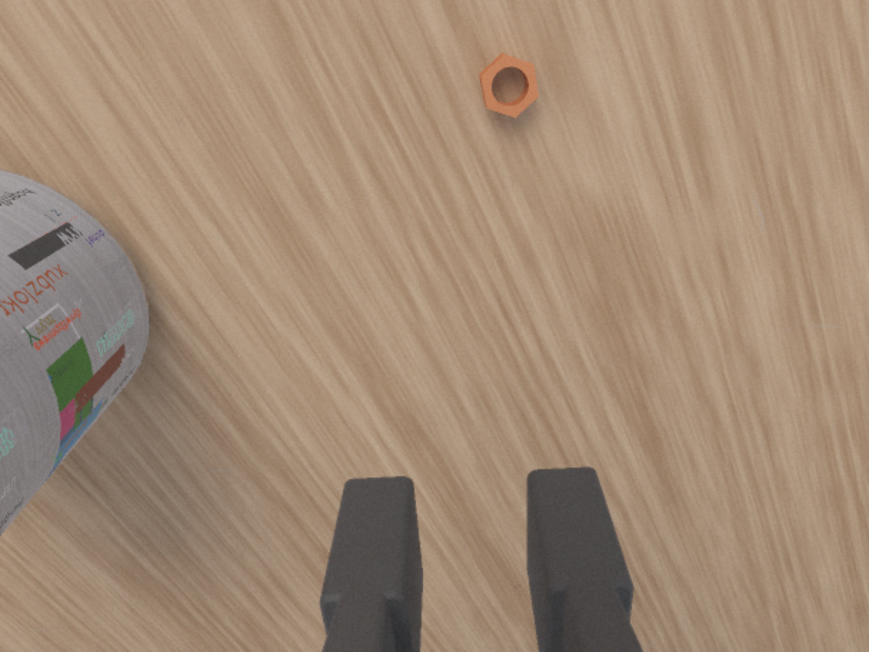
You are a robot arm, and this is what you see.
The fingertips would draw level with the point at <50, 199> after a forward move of 0.084 metres.
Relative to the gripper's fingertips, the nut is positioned 0.016 metres right, 0.046 metres up and 0.092 metres forward.
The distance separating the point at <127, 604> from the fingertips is 0.199 metres.
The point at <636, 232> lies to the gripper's right.
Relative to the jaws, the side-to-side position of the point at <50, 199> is 0.101 metres left.
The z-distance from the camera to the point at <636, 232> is 0.171 metres.
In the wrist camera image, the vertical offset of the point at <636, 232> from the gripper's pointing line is 0.009 metres up.
